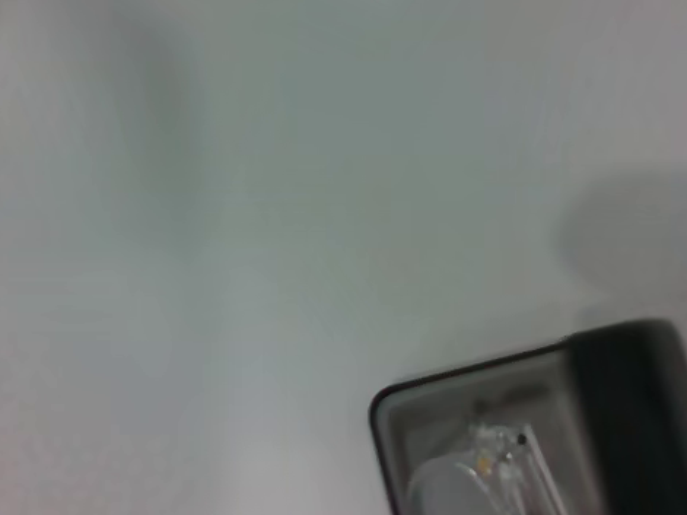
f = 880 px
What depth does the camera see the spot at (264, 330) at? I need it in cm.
26.1 centimeters
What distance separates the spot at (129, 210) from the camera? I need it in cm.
26.4 centimeters
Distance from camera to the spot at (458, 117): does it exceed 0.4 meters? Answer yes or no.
No
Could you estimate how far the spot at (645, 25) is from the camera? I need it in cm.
27.9 centimeters
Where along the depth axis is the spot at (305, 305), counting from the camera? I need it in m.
0.262 meters
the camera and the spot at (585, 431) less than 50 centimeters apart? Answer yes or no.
Yes
